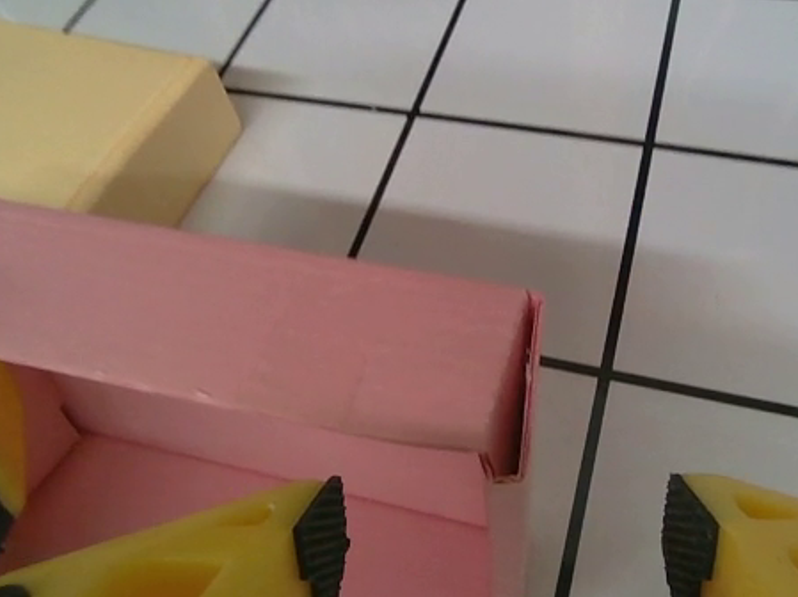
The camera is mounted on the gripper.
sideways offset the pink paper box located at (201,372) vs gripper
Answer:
left by 5.2 centimeters
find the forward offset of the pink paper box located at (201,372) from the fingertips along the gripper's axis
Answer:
3.2 centimeters
